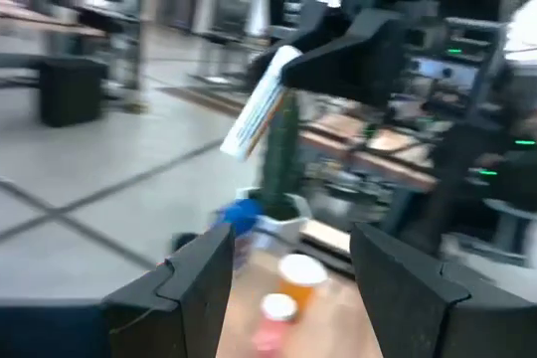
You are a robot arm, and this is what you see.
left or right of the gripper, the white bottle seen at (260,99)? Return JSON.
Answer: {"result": "left"}
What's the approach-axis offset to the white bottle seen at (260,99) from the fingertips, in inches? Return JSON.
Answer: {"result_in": 3.7}
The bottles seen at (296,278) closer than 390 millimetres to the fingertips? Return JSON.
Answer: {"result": true}
